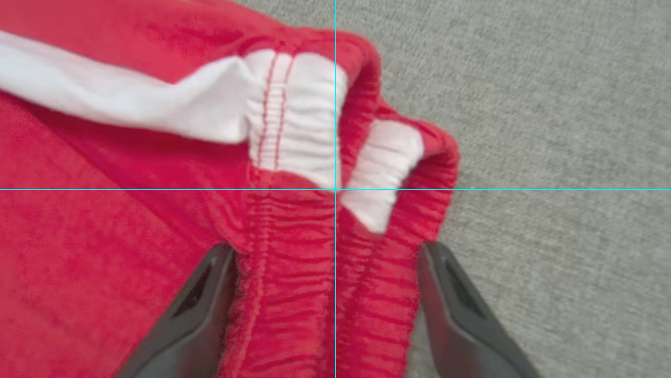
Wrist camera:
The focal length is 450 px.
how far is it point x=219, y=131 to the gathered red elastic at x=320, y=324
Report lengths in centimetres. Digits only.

4.3

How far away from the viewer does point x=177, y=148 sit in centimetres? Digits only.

10.1

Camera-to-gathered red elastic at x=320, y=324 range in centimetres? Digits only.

8.3

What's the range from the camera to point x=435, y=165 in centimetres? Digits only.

10.5

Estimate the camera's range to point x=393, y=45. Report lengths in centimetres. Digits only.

12.8

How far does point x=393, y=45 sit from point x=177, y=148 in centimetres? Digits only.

6.7

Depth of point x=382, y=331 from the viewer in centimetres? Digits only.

9.1

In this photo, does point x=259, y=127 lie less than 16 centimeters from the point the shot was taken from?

yes

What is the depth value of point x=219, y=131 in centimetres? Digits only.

9.1

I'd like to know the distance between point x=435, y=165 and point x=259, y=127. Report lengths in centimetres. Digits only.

4.3

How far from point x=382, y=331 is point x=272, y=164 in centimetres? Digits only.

3.9

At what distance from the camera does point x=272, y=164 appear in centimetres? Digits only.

8.4

